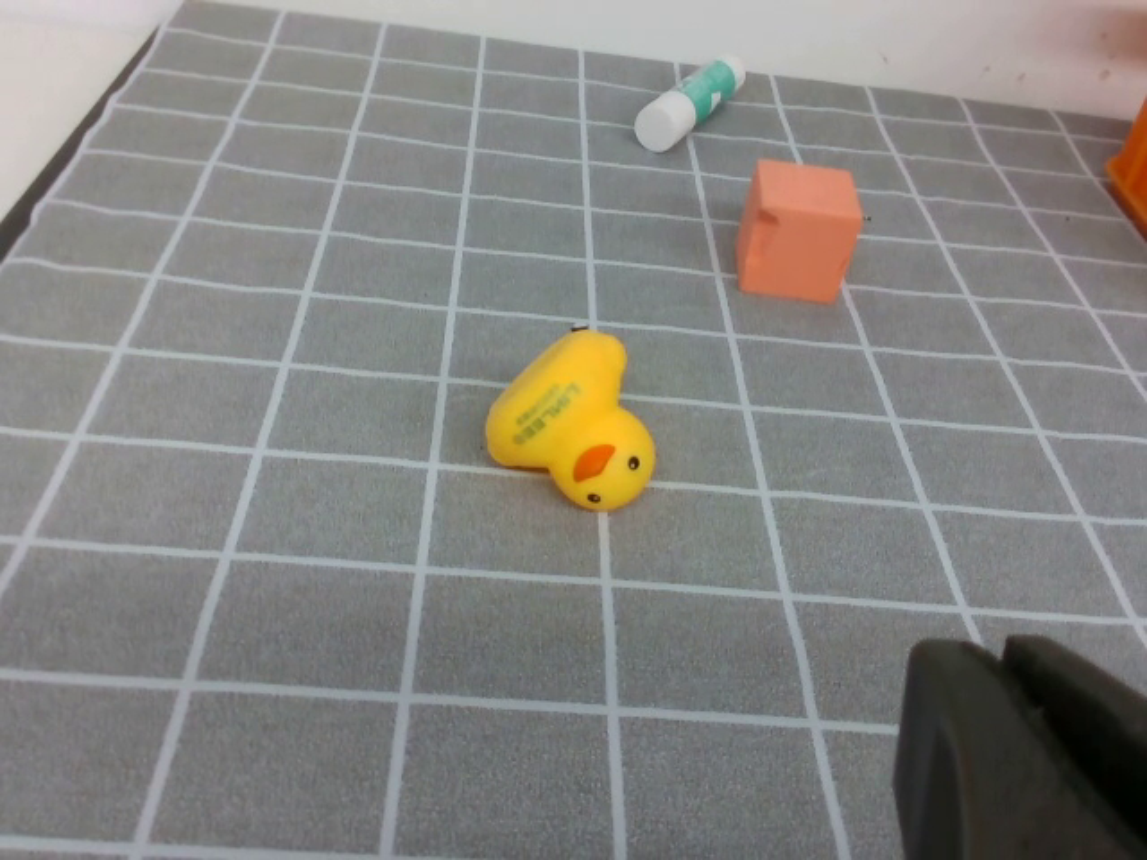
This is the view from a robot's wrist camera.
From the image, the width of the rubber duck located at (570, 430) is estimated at 4.5 centimetres.
